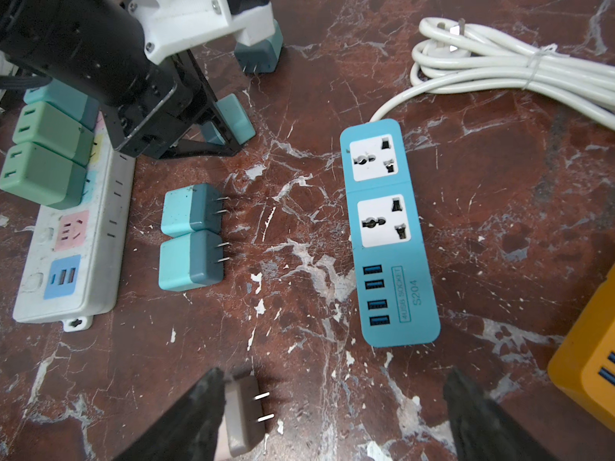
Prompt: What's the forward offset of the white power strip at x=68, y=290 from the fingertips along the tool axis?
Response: About 11.8 cm.

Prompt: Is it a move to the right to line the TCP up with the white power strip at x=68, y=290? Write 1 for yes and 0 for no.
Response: 0

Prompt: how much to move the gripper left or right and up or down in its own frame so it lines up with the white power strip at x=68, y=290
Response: Left by 23.3 cm / down by 5.6 cm.

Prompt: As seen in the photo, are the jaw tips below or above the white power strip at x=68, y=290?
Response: Below.

